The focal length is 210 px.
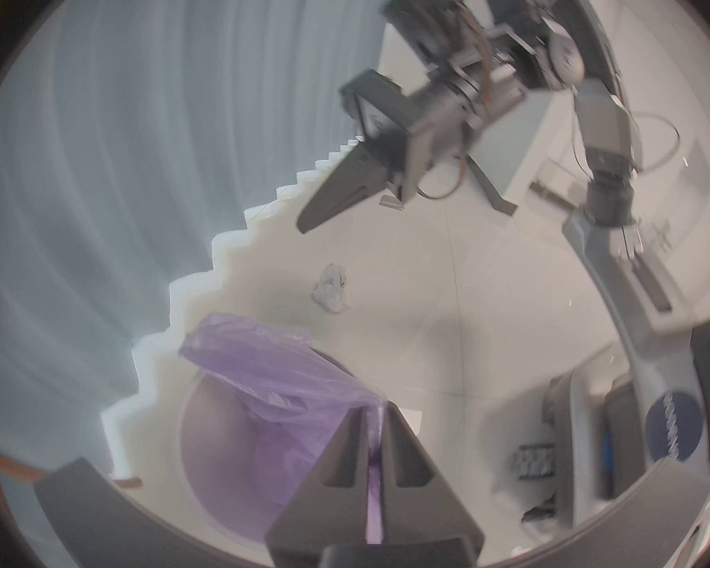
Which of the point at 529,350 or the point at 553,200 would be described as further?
the point at 553,200

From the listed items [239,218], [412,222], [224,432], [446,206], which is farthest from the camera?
[446,206]

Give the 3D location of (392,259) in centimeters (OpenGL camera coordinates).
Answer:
(12.4, 8.3, -69.4)

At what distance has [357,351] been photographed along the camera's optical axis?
0.47m

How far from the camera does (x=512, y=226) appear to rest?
101.9 centimetres

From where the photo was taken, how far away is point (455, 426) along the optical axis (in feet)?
1.22

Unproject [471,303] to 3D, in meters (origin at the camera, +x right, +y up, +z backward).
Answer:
(0.368, -0.061, -0.609)

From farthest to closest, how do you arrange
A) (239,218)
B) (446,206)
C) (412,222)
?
(446,206) → (412,222) → (239,218)

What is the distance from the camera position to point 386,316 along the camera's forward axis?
0.55 m

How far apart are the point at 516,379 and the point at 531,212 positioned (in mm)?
1464

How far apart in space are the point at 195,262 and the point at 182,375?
0.29 m

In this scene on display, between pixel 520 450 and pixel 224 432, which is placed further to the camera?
pixel 520 450

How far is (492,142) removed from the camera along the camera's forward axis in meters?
1.23

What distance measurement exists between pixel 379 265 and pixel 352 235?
166mm

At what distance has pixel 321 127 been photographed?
0.95 m

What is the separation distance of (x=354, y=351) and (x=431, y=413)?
0.728ft

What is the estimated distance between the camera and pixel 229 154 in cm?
47.5

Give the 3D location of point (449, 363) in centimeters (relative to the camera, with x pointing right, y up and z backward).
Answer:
(23.4, -19.7, -47.3)

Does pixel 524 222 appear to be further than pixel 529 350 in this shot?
Yes

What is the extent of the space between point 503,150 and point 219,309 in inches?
68.78

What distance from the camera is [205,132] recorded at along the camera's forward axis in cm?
40.1

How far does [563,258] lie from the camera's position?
3.012ft

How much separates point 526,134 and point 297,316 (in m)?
1.50
